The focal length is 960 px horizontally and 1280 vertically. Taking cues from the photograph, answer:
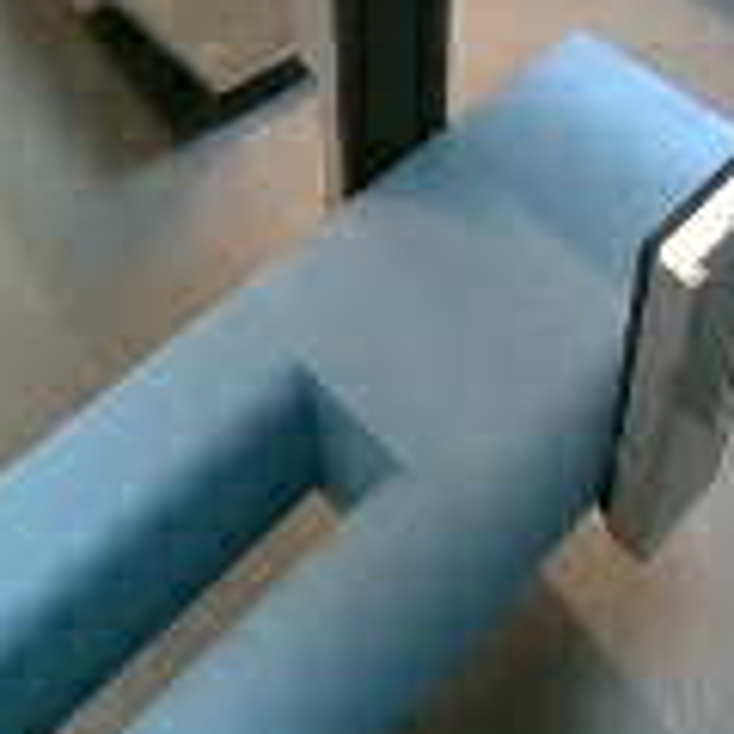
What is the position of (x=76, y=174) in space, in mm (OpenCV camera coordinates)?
(-71, -35, 249)

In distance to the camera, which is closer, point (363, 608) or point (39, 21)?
point (363, 608)

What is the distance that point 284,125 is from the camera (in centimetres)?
25.9

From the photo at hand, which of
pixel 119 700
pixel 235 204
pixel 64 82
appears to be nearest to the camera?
pixel 119 700

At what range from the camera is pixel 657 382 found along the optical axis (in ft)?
0.36

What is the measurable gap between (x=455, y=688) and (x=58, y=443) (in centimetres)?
8.2

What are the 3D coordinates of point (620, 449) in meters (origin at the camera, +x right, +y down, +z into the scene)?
(0.033, 0.008, 0.122)

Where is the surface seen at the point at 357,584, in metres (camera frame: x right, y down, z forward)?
(-0.001, 0.019, 0.109)

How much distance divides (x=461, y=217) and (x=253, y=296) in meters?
0.03

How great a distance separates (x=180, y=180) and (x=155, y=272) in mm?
25

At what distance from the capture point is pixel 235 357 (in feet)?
0.42

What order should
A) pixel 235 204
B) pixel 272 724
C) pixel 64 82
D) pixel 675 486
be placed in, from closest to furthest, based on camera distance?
pixel 272 724 → pixel 675 486 → pixel 235 204 → pixel 64 82

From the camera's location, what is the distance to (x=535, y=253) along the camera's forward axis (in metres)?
0.14

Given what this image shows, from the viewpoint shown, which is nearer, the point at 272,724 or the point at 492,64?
the point at 272,724

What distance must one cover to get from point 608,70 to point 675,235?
0.07 m

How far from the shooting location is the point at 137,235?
23.7cm

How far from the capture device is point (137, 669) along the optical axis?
0.17 meters

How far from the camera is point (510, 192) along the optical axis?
0.14 meters

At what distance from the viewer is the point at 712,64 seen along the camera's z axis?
275mm

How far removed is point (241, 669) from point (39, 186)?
0.17 m

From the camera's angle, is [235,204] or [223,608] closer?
[223,608]

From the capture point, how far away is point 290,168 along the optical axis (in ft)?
0.82

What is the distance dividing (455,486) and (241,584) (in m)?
0.08
